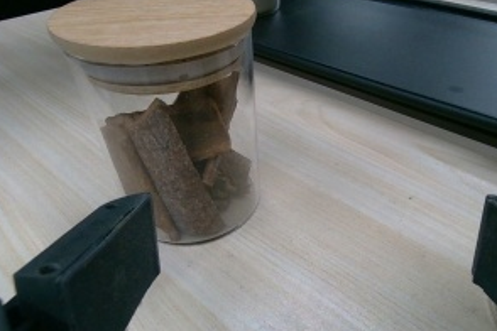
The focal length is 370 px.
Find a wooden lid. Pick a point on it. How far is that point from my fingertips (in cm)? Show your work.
Where the fingertips would meet: pixel (309, 206), depth ≈ 11.2 cm
Wooden lid: pixel (144, 26), depth ≈ 11.2 cm
Forward = object depth − fingertip depth = 11.2 − 11.2 = 0.0 cm
Right of the fingertips ≈ -5.0 cm
Down from the fingertips ≈ -5.5 cm
Straight-line distance = √(forward² + right² + down²) = √(0.0² + (-5.0)² + (-5.5)²) = 7.4 cm
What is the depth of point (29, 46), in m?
0.34
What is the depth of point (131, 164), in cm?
13.4
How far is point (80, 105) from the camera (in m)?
0.25
